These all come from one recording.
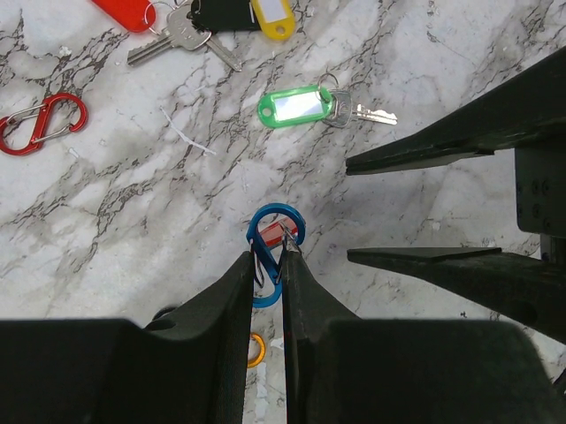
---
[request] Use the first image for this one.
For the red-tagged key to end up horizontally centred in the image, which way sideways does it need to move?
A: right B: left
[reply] A
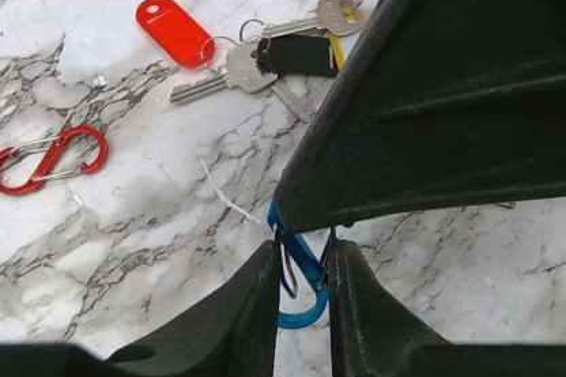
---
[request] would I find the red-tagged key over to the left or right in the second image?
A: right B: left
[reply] B
